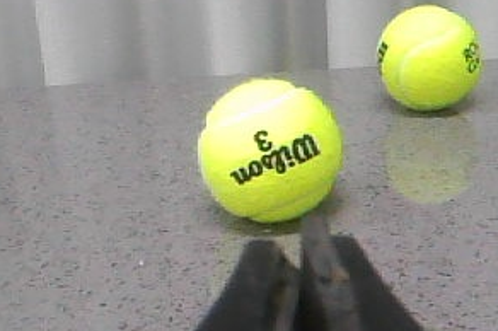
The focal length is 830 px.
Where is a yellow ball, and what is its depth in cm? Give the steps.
Position in the image: (270, 144)
Opposite edges: (204, 126), (334, 176)
Size in the image = sqrt((334 - 204)^2 + (176 - 126)^2) = 139 px
Real size ≈ 6.5 cm
Distance from the camera = focal length * real size / size in the image = 830 * 6.5 / 139 = 38.8 cm
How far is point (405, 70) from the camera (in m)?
0.526
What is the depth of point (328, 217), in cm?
40.5
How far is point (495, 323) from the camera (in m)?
0.309
